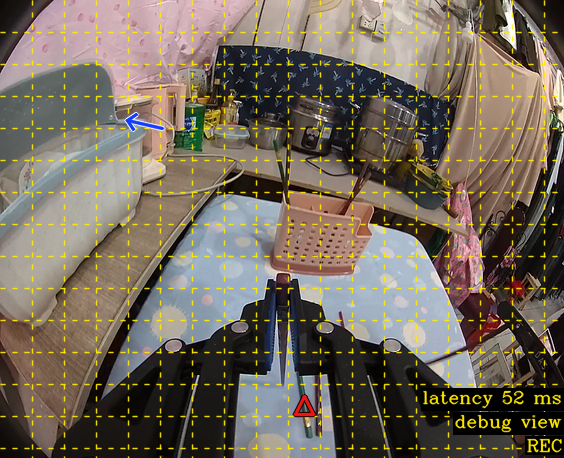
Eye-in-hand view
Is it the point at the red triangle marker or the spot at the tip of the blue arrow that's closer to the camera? The point at the red triangle marker
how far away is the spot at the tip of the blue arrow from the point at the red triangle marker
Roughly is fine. Roughly 0.58 m
